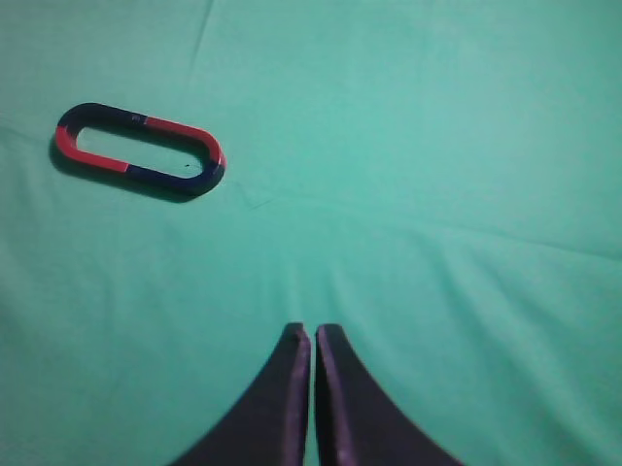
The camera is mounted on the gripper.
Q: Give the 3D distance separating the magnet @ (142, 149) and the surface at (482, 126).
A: 34.6 cm
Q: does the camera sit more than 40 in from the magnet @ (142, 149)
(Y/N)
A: N
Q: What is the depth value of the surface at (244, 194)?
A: 47.4 cm
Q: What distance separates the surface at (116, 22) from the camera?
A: 52.3 cm
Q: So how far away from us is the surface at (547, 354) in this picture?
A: 43.2 cm
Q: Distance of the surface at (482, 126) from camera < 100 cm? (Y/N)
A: Y
